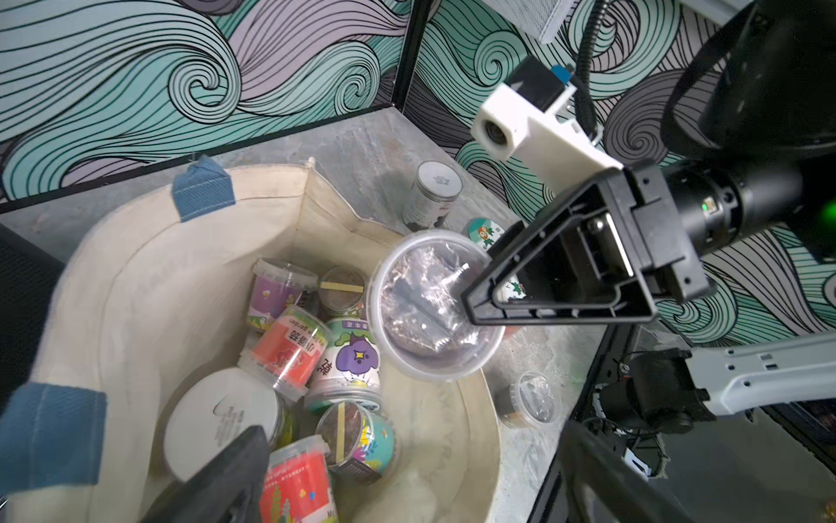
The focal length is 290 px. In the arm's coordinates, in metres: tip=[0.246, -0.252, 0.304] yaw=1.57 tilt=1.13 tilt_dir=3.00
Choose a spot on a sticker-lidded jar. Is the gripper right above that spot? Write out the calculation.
Sticker-lidded jar: at (436, 188)
Going straight down, the gripper lands at: (343, 476)
Offset right in the image ≈ 0.104 m
Offset up in the image ≈ 0.386 m
Image right, in the arm's axes = (cos(yaw), sin(yaw)) = (cos(1.57), sin(1.57)) = (0.001, 1.000)
Image up, in the arm's axes = (-sin(yaw), cos(yaw)) = (-1.000, 0.001)
Move = offset right × image right + offset up × image up = 0.104 × (0.001, 1.000) + 0.386 × (-1.000, 0.001) = (-0.386, 0.104) m
Goal = tip + move = (0.246, -0.252) + (-0.386, 0.104) = (-0.140, -0.148) m
Distance to move = √((-0.386)² + 0.104²) = 0.400 m
Lined up (within 0.02 m)? 0.400 ≥ 0.02, so no
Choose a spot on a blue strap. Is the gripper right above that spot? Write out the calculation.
Blue strap: at (201, 188)
Going straight down, the gripper lands at: (343, 476)
Offset right in the image ≈ -0.134 m
Offset up in the image ≈ 0.149 m
Image right, in the arm's axes = (cos(yaw), sin(yaw)) = (cos(1.57), sin(1.57)) = (0.001, 1.000)
Image up, in the arm's axes = (-sin(yaw), cos(yaw)) = (-1.000, 0.001)
Move = offset right × image right + offset up × image up = -0.134 × (0.001, 1.000) + 0.149 × (-1.000, 0.001) = (-0.149, -0.134) m
Goal = tip + move = (0.246, -0.252) + (-0.149, -0.134) = (0.097, -0.386) m
Distance to move = √((-0.149)² + (-0.134)²) = 0.200 m
Lined up (within 0.02 m)? 0.200 ≥ 0.02, so no
